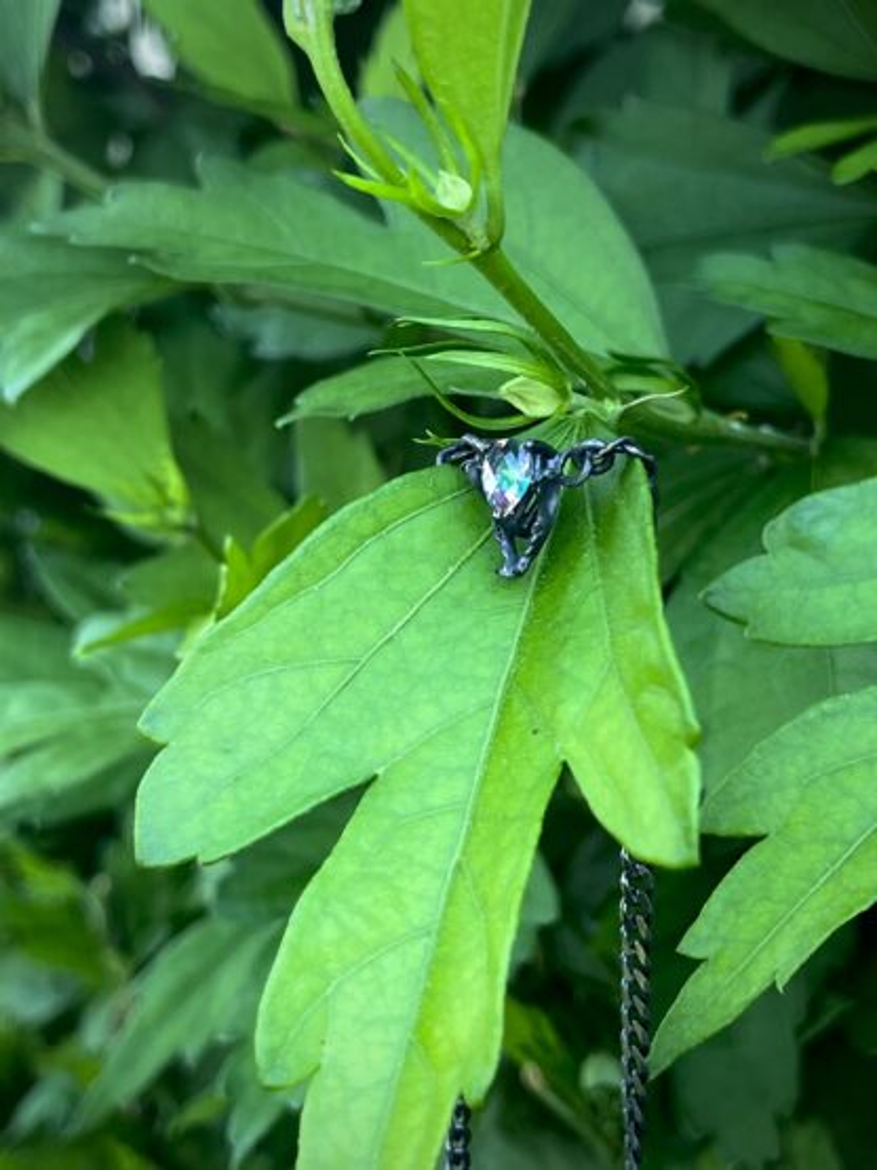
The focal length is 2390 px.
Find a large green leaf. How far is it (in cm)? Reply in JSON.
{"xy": [382, 256], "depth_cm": 28.4}
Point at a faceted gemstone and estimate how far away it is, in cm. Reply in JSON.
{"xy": [507, 477], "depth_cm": 23.9}
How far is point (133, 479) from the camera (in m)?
0.332
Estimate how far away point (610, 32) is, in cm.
36.7
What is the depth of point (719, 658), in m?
0.266
